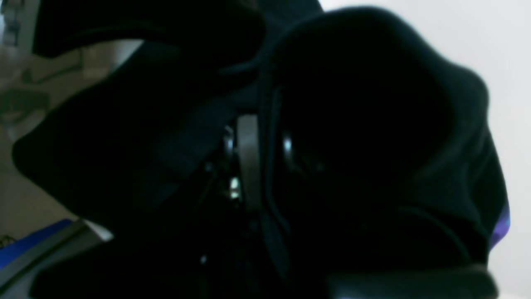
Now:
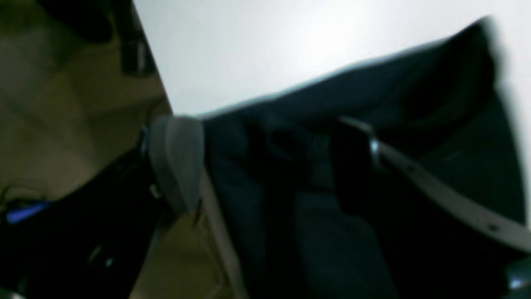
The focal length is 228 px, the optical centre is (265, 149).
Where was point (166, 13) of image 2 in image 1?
out of view
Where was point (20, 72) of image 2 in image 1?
out of view
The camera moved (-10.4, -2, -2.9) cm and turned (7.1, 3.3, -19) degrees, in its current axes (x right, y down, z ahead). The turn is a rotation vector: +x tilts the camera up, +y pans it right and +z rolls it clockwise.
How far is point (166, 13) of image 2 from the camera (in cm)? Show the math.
In image 1: out of view, so can't triangulate
Estimated depth ≈ 17.7 cm
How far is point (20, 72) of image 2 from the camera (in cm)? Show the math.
In image 1: out of view, so can't triangulate
Estimated depth ≈ 80.0 cm
